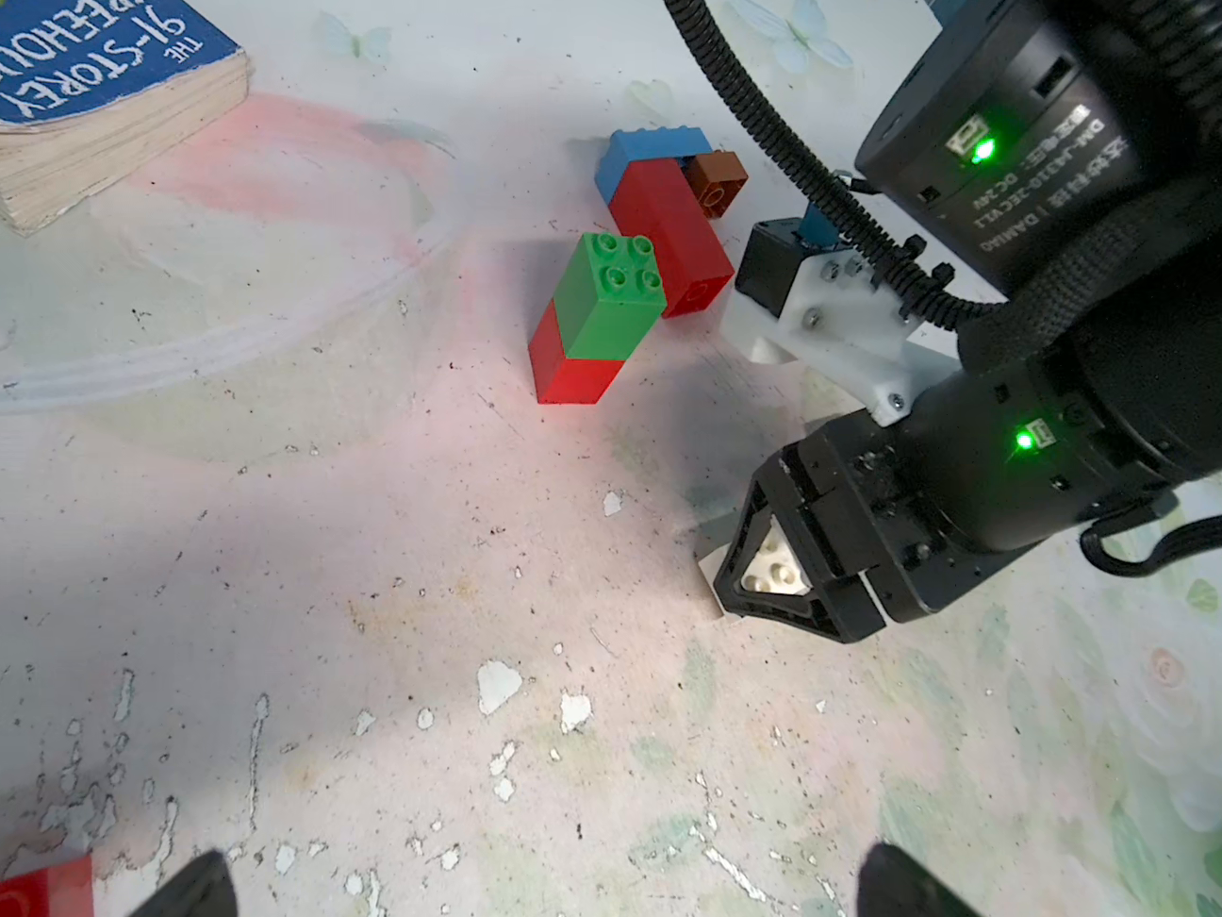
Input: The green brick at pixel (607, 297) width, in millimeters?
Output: 49
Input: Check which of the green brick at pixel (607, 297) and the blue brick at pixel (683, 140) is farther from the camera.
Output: blue brick
